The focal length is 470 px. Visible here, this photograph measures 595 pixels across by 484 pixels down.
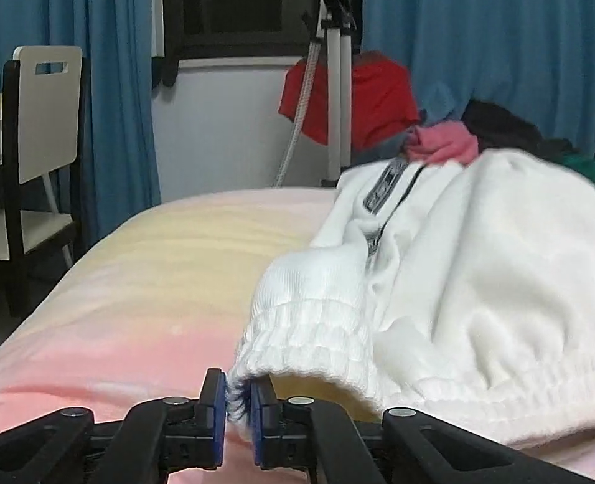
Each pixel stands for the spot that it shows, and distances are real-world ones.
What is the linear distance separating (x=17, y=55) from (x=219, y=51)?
92.2cm

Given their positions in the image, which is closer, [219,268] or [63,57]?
[219,268]

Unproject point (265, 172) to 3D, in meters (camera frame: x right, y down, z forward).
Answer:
(-0.126, -0.281, 1.875)

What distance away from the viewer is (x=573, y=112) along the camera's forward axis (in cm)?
163.3

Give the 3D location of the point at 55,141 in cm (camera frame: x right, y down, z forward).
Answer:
(-70.0, -30.6, 122.1)

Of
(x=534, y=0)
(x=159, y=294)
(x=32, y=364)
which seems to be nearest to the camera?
(x=32, y=364)

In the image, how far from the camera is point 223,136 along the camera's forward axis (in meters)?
1.840

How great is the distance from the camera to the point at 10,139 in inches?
40.74

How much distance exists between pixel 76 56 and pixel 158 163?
697 millimetres

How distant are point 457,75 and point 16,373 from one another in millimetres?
1733

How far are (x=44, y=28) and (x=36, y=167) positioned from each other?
875 millimetres

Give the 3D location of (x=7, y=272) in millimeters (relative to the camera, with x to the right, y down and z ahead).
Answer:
(-819, 78, 1145)

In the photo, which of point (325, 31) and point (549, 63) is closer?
point (325, 31)

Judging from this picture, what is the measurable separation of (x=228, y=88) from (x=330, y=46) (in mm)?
700

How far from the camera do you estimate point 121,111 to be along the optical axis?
169.8 cm

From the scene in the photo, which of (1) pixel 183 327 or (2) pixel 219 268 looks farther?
(2) pixel 219 268

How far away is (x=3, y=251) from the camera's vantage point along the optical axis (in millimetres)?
1177

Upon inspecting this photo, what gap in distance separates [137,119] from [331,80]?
870mm

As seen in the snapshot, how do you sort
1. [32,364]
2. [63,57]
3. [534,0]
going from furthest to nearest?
[534,0]
[63,57]
[32,364]

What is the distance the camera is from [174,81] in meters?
1.755

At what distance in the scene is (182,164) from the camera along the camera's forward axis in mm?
1879

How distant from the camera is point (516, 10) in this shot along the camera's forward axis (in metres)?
1.524

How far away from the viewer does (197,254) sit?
50.5cm
